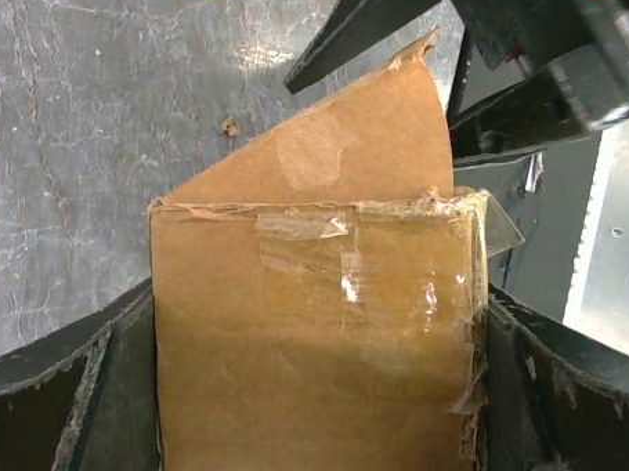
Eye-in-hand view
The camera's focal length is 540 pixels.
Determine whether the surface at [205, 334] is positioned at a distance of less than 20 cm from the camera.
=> yes
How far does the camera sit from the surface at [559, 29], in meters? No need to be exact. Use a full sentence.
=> From where the picture was taken, the surface at [559, 29] is about 0.15 m away.
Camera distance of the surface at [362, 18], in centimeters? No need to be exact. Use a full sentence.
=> The surface at [362, 18] lies at roughly 19 cm from the camera.
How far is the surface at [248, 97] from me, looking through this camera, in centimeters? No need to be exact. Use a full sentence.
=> The surface at [248, 97] is at a depth of 33 cm.
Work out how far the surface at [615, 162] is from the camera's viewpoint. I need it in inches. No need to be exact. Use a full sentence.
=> The range from the camera to the surface at [615, 162] is 15 in.
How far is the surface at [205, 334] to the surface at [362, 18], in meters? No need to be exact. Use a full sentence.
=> The straight-line distance between the surface at [205, 334] and the surface at [362, 18] is 0.13 m.
